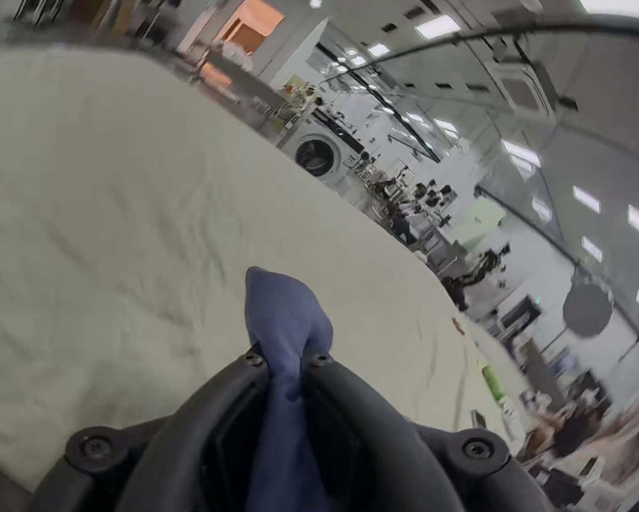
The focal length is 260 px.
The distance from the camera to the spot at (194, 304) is 268 millimetres.
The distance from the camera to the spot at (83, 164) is 238 millimetres.
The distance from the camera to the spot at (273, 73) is 5523 millimetres.
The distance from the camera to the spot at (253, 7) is 4435 millimetres.
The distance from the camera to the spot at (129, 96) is 428 millimetres.
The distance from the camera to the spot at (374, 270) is 783 millimetres.
